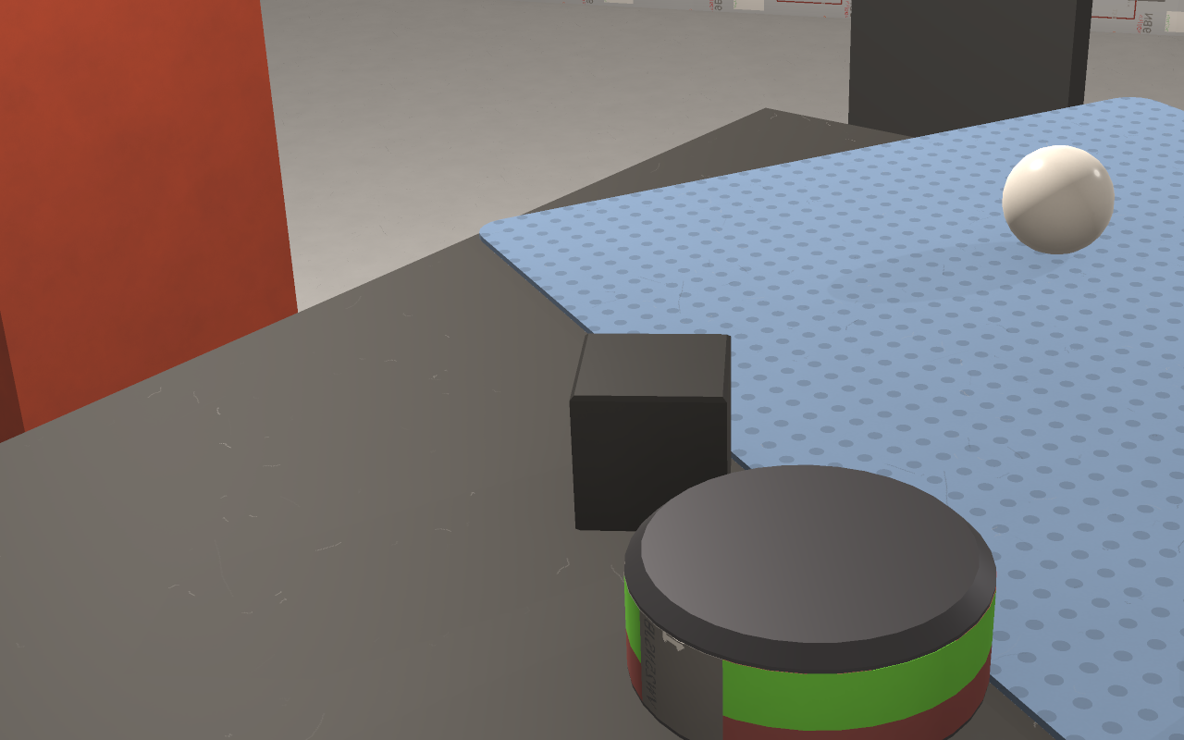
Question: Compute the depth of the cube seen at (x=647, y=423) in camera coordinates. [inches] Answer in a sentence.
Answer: The cube seen at (x=647, y=423) is at a depth of 18.1 inches.

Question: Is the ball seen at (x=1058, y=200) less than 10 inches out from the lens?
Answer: no

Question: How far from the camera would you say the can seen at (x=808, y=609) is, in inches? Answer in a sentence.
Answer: The camera sees the can seen at (x=808, y=609) at a depth of 14.7 inches.

